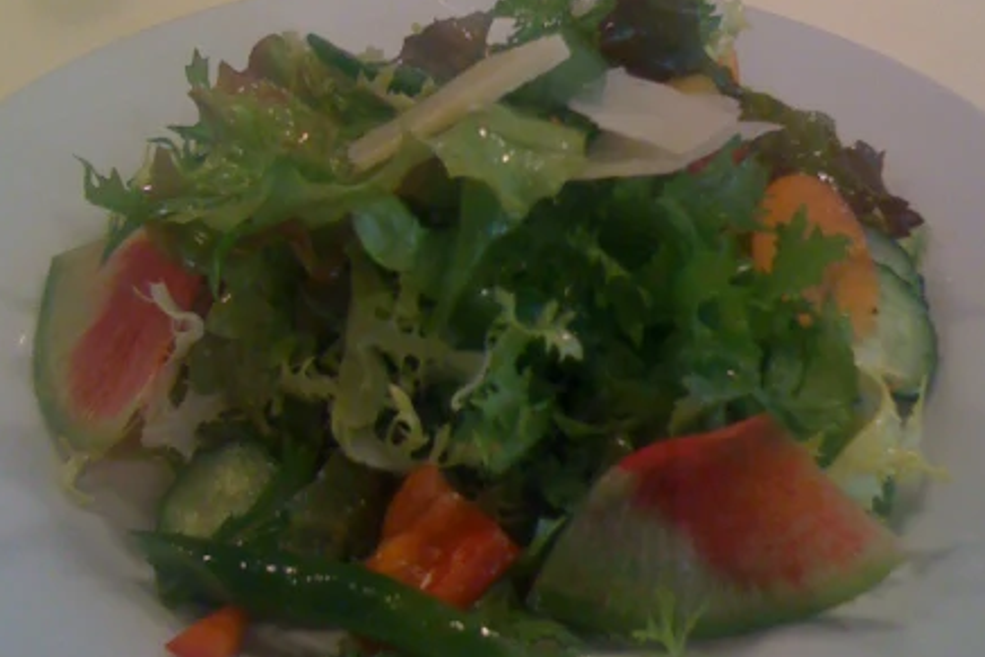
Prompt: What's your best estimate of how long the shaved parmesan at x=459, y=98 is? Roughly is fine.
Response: approx. 52 mm

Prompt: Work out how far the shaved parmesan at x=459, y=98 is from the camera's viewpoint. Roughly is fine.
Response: approx. 431 mm

